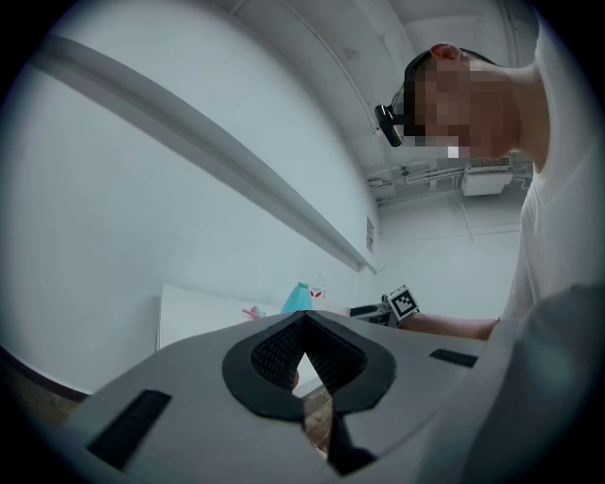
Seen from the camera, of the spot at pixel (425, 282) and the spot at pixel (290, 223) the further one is the spot at pixel (425, 282).
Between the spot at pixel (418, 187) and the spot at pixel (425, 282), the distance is 1.89 meters.
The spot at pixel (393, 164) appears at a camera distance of 2.03 meters.
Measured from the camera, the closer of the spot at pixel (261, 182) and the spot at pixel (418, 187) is the spot at pixel (261, 182).
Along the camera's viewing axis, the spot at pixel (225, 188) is 0.72 meters out.
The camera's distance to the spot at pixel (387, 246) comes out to 2.56 meters.
